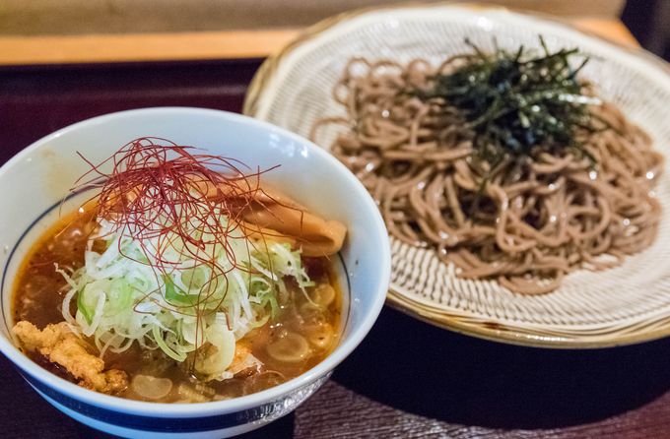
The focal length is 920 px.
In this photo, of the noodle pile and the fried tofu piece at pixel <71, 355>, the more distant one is the noodle pile.
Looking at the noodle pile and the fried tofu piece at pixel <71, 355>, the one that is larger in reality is the noodle pile.
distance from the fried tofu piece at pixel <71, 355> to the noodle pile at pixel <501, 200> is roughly 248mm
